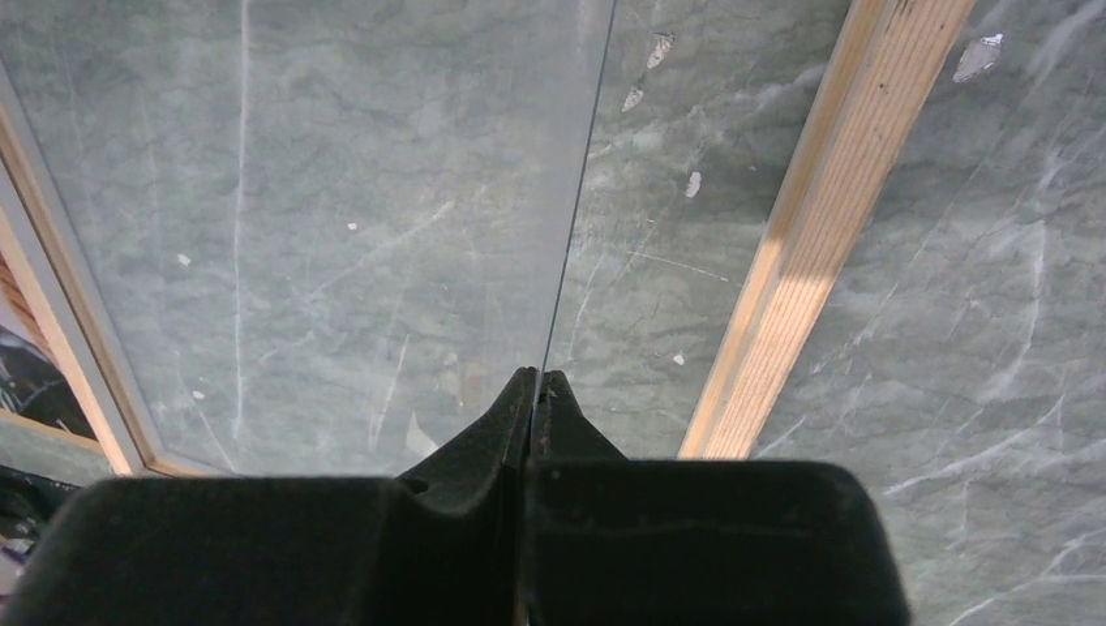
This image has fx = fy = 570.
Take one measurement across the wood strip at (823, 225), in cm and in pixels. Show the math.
Real span ≈ 2.4 cm
Edge pixels: (776, 203), (854, 241)
Span in pixels = √((854 - 776)² + (241 - 203)²) = 87 px
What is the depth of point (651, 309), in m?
0.202
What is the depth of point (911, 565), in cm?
23.6
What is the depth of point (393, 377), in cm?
26.0
